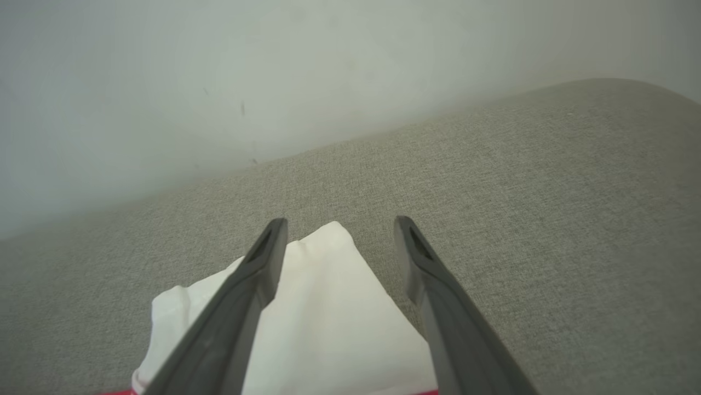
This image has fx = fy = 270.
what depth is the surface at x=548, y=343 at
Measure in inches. Approx. 4.3 inches
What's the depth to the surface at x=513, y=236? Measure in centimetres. Approx. 14.4 centimetres
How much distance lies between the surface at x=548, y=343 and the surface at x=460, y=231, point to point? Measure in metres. Approx. 0.061 metres
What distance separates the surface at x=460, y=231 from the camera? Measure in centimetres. Approx. 14.8 centimetres
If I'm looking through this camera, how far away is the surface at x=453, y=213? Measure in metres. Approx. 0.157 metres
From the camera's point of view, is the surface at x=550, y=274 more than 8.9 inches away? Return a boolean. False
